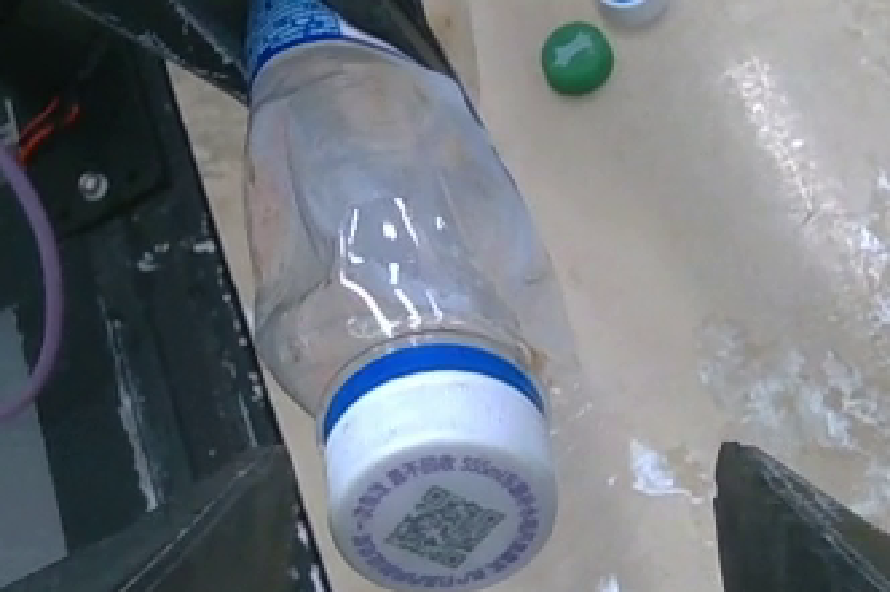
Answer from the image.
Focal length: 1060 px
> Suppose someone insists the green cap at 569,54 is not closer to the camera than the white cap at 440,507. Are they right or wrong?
right
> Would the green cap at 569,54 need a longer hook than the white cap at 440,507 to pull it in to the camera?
yes
